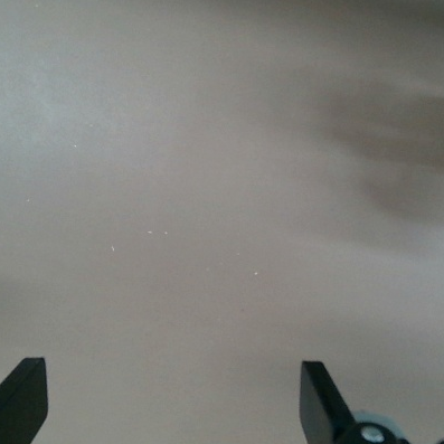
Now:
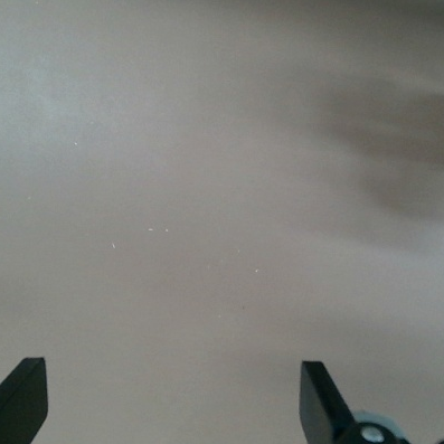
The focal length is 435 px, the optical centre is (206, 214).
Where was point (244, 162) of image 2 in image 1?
[243, 165]
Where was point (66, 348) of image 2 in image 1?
[65, 351]
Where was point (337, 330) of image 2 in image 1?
[336, 333]
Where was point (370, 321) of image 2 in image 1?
[370, 324]
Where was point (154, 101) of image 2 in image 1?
[154, 103]
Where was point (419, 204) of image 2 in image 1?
[419, 206]
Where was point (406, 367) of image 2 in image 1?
[405, 370]
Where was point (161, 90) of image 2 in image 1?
[161, 92]
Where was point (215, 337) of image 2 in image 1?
[214, 339]
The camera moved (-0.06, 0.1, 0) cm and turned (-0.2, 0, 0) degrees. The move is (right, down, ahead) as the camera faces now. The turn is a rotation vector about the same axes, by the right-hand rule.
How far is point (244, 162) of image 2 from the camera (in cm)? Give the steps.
Same point in image 1: (243, 165)
Lens distortion: small
Corrected for the turn = (243, 165) rotated by (0.2, 0, 0) degrees = (243, 163)
Disparity in x = 243 - 244 = -1 px, too small to triangulate
Estimated depth ≈ 56.9 cm
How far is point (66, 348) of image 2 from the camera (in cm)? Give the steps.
Same point in image 1: (65, 351)
Lens distortion: small
Corrected for the turn = (65, 351) rotated by (0.2, 0, 0) degrees = (65, 349)
Disparity in x = 65 - 66 = -1 px, too small to triangulate
Estimated depth ≈ 58.7 cm
